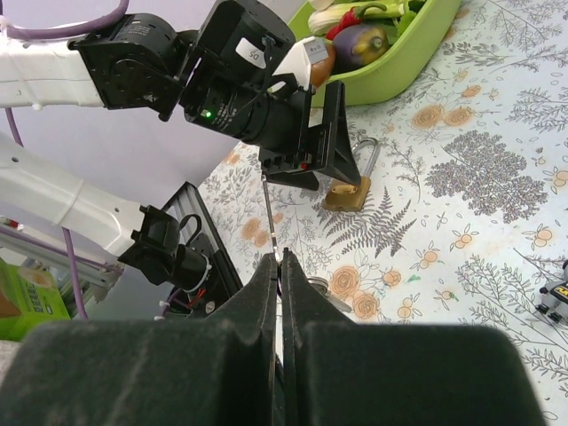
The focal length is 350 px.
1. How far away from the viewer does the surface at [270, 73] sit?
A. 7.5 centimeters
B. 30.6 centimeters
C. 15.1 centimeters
B
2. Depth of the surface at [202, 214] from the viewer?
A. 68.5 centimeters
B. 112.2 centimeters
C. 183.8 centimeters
A
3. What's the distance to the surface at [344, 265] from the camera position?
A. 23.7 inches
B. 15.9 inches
B
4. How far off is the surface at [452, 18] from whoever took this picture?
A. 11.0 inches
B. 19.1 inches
B
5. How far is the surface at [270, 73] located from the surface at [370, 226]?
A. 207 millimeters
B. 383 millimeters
A
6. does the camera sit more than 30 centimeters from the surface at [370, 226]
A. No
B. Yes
B
